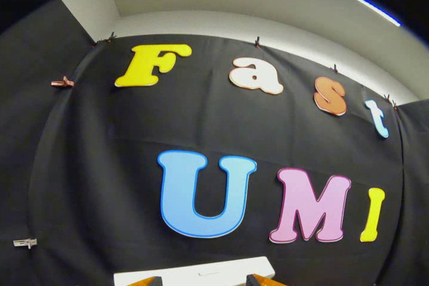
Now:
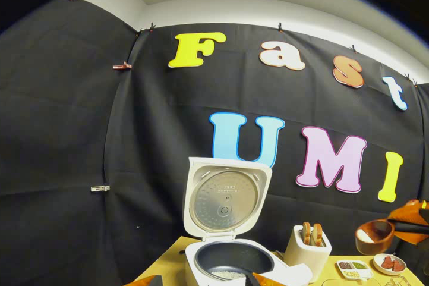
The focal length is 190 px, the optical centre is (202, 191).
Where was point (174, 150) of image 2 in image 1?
[112, 198]
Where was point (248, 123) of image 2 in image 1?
[209, 167]
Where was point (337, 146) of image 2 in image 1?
[319, 191]
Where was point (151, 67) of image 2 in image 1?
[94, 85]
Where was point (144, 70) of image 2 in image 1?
[85, 89]
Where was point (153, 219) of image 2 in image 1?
[89, 281]
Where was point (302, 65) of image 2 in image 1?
[279, 87]
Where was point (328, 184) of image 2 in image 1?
[307, 236]
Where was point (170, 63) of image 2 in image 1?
[117, 81]
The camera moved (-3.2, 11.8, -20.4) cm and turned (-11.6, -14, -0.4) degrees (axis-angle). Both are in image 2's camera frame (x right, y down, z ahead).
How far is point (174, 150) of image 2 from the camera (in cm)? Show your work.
Same point in image 1: (112, 198)
Lens distortion: too large to triangulate
Depth by eye ≈ 83.5 cm
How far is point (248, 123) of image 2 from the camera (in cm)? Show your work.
Same point in image 1: (209, 167)
Lens distortion: too large to triangulate
Depth by eye ≈ 77.6 cm
